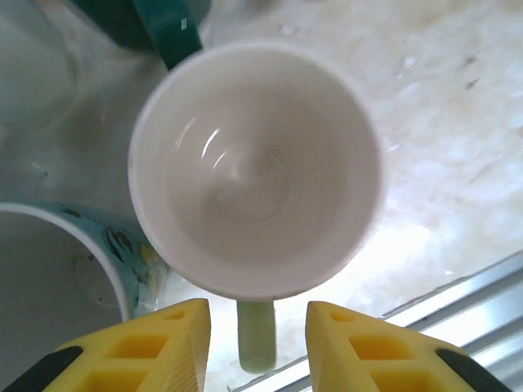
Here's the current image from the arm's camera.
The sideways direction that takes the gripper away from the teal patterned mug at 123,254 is right.
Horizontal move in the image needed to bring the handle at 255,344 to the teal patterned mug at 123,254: left.
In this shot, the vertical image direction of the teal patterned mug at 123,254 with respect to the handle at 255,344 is up.
